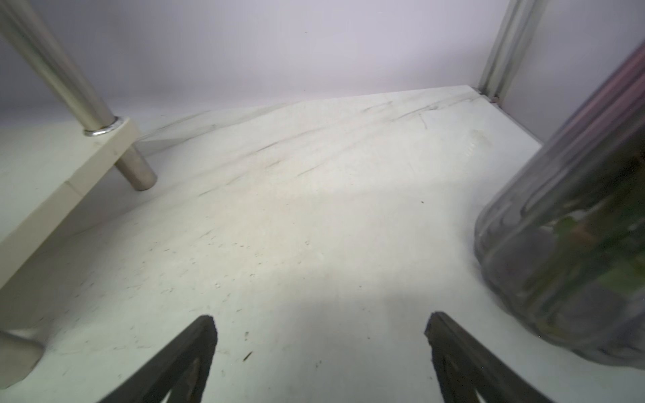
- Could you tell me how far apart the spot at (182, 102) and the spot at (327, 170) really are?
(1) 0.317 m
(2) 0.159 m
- (1) 0.317 m
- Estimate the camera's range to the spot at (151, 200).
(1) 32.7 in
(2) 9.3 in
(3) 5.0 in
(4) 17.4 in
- (2) 9.3 in
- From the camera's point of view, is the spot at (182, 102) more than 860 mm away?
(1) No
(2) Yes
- (1) No
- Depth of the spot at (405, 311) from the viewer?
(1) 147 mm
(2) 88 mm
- (1) 147 mm
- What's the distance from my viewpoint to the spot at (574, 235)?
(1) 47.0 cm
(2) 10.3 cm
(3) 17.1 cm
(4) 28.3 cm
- (2) 10.3 cm
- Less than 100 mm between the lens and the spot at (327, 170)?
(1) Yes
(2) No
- (2) No
